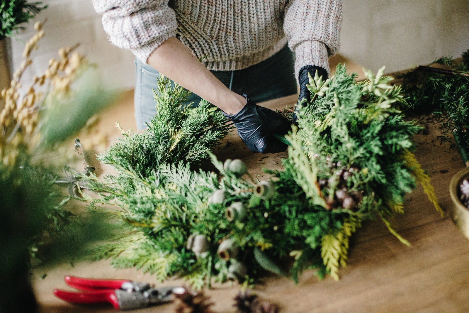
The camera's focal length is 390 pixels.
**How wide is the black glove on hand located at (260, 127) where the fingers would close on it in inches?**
around 3.4 inches

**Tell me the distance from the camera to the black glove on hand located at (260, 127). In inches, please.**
around 29.7 inches

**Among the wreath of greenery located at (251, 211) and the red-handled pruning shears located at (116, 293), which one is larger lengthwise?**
the wreath of greenery

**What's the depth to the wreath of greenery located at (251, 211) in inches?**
around 22.5 inches

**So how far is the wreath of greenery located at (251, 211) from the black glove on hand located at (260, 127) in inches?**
around 9.0 inches

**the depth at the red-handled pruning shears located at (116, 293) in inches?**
around 21.0 inches

